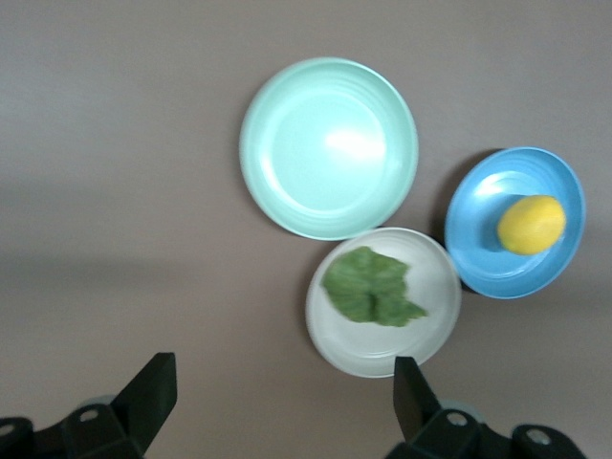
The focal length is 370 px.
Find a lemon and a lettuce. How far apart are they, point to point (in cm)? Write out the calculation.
Lemon: at (531, 225), depth ≈ 43.5 cm
Lettuce: at (370, 286), depth ≈ 44.9 cm
Offset across the image ≈ 20.2 cm
Depth offset = 44.9 - 43.5 = 1.4 cm
Total distance = √(offset across the image² + depth offset²) = √(20.2² + 1.4²) = 20.2 cm
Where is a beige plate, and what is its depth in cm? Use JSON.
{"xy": [436, 336], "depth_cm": 48.9}
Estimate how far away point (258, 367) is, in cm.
47.1
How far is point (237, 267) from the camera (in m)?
0.443
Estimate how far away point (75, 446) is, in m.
0.096
